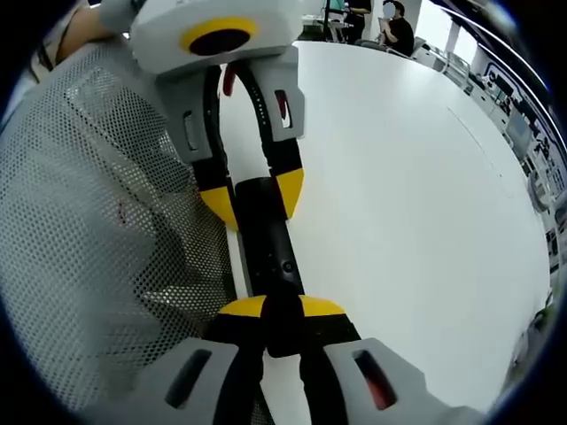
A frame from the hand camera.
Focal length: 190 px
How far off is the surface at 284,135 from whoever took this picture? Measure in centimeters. 11.7 cm.
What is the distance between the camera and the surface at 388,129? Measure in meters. 0.225 m.
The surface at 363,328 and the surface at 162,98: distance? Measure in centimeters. 22.1 cm.
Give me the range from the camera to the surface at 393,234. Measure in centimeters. 15.7 cm.
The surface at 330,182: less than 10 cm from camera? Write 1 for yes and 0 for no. 0
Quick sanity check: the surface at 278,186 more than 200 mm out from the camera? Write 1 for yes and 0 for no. 0
